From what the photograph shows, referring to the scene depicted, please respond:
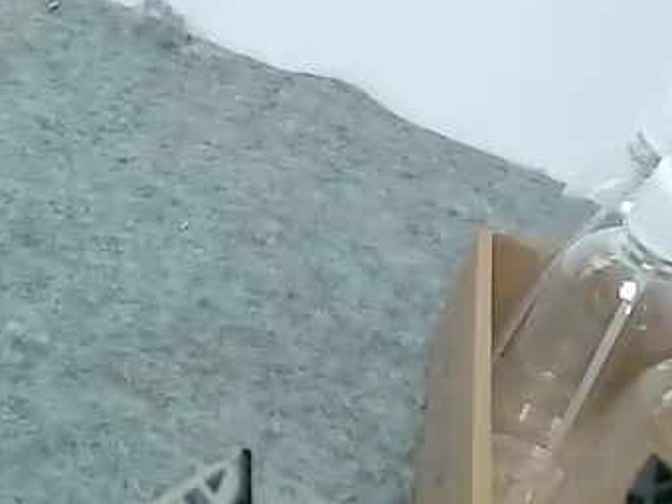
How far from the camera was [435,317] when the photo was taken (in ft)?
1.237

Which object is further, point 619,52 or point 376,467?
point 619,52

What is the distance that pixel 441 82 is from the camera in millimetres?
533

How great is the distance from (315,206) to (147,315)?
0.370ft

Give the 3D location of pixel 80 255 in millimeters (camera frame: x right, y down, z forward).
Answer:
(-101, 2, 358)

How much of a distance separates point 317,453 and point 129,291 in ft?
0.330

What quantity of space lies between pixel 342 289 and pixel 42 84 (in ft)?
0.601

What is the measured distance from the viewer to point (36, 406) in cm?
29.5

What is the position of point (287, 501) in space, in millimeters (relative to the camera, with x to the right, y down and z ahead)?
(-16, 82, 287)

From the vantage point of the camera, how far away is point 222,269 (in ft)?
1.216

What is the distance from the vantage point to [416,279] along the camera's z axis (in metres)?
0.401

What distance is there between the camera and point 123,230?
0.376m

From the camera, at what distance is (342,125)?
1.594 ft

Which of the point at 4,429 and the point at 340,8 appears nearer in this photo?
the point at 4,429

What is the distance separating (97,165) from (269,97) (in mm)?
115

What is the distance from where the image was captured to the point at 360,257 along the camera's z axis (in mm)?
401

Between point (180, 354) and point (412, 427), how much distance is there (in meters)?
0.090

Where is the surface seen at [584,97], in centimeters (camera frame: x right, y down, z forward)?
(14.1, -8.7, 51.4)

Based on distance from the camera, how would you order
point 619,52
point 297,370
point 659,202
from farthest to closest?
1. point 619,52
2. point 297,370
3. point 659,202

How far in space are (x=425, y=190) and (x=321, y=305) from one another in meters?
0.119

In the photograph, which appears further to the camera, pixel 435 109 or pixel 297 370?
pixel 435 109

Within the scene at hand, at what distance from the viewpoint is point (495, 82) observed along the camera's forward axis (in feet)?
1.719

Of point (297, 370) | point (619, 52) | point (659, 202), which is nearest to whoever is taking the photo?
point (659, 202)
